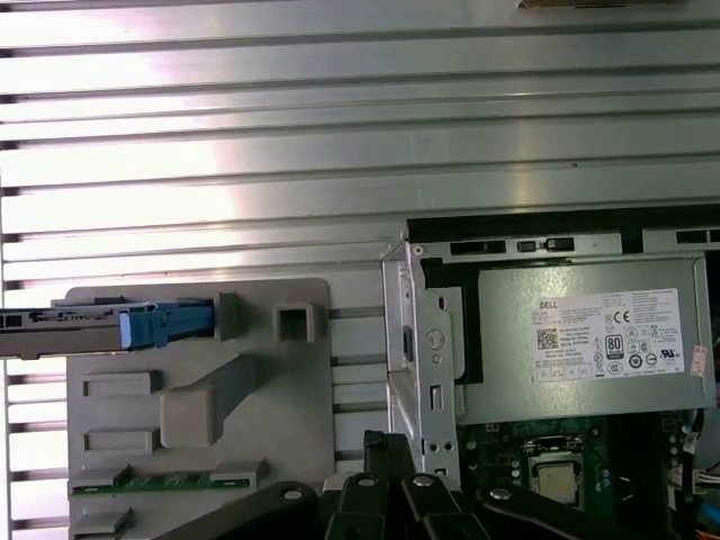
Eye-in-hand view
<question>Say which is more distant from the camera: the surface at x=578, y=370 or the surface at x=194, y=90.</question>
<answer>surface at x=194, y=90</answer>
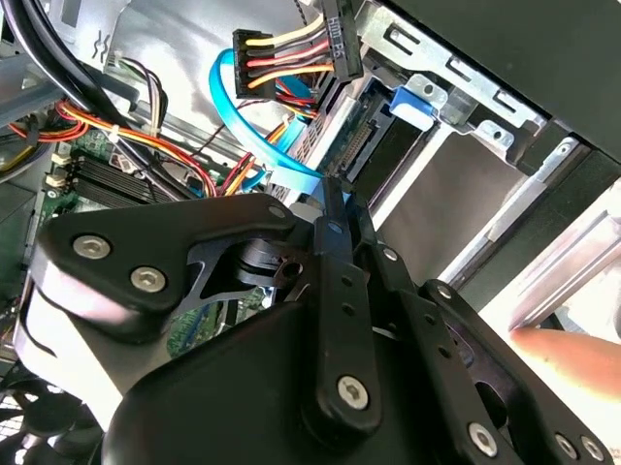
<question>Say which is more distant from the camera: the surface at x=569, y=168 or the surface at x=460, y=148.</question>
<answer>surface at x=460, y=148</answer>
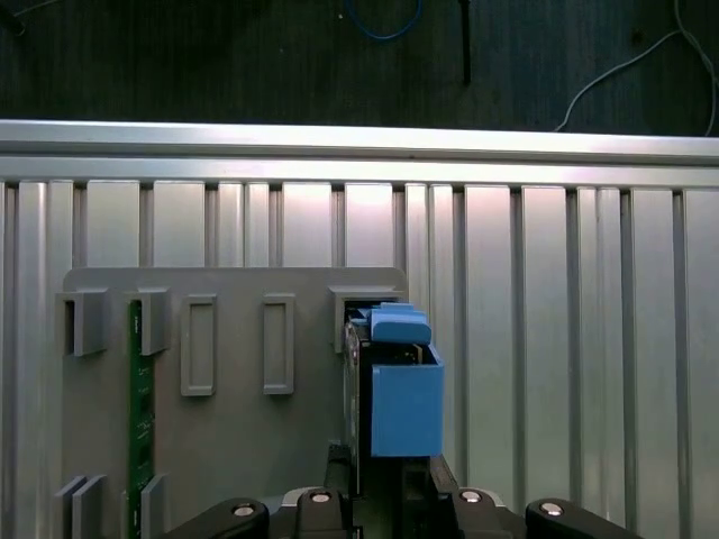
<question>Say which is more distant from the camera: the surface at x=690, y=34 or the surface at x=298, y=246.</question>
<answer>surface at x=690, y=34</answer>
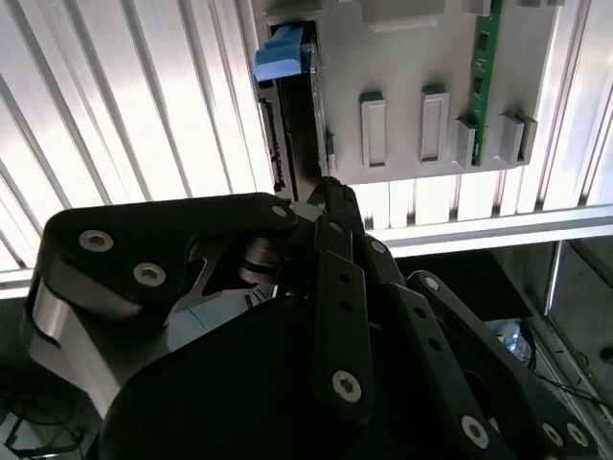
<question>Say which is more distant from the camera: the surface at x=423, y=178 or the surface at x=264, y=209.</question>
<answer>surface at x=423, y=178</answer>
